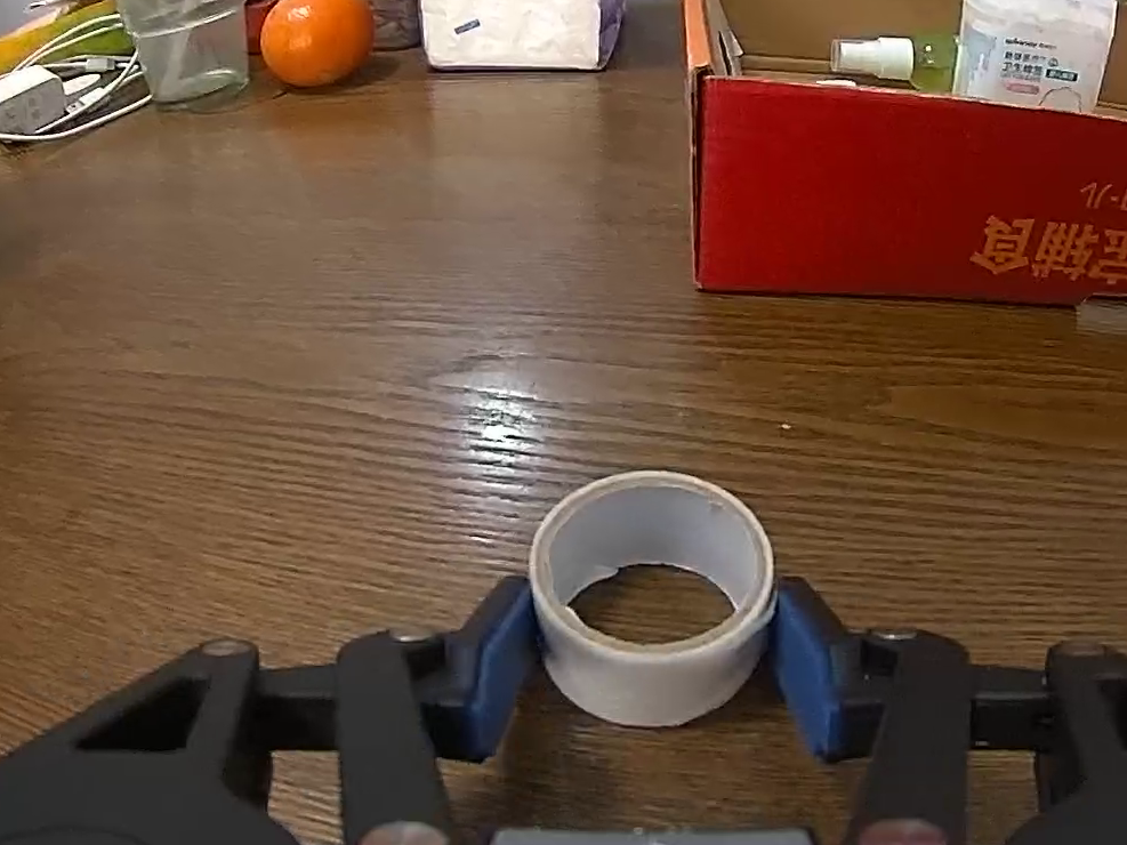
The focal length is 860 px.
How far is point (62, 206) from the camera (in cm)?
32.8
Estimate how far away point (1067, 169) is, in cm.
22.8
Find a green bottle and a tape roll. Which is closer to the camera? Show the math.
Green bottle: at (904, 59), depth ≈ 40.8 cm
Tape roll: at (645, 518), depth ≈ 16.7 cm
Compare the depths: 16.7 < 40.8
Closer to the camera: tape roll
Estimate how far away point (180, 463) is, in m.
0.204
